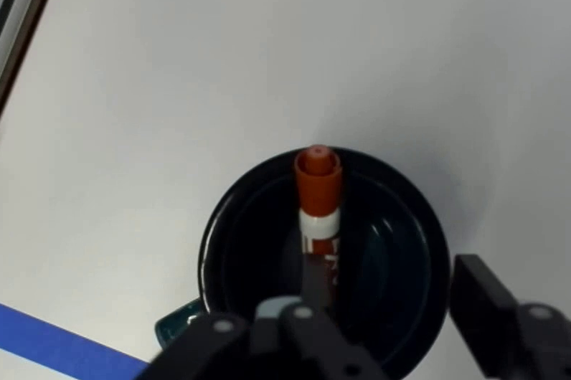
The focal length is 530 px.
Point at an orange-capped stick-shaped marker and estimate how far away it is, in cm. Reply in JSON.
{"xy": [316, 163], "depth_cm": 18.8}
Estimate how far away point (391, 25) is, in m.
0.31
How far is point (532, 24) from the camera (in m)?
0.31
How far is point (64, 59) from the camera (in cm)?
31.3
